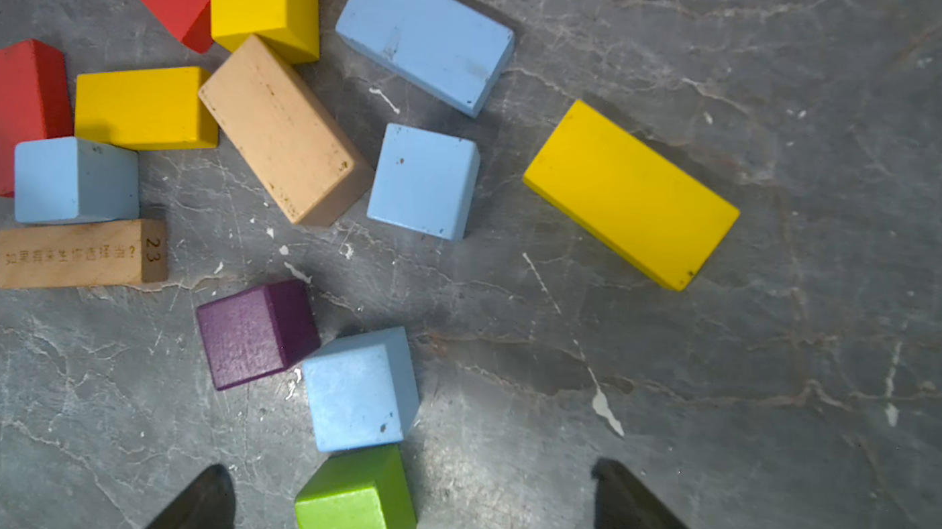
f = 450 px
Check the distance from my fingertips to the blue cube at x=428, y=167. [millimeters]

84 mm.

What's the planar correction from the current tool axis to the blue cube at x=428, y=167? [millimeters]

Right by 4 mm; up by 40 mm.

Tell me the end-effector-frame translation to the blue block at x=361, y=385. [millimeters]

Left by 17 mm; down by 20 mm; forward by 47 mm.

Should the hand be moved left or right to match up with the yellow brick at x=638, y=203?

Right.

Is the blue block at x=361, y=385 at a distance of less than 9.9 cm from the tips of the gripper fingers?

Yes.

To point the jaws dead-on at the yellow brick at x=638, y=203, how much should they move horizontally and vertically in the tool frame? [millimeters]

Right by 72 mm; up by 30 mm.

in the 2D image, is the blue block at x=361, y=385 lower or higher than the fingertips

Higher.

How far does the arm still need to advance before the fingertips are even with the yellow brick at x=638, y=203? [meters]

0.070 m.

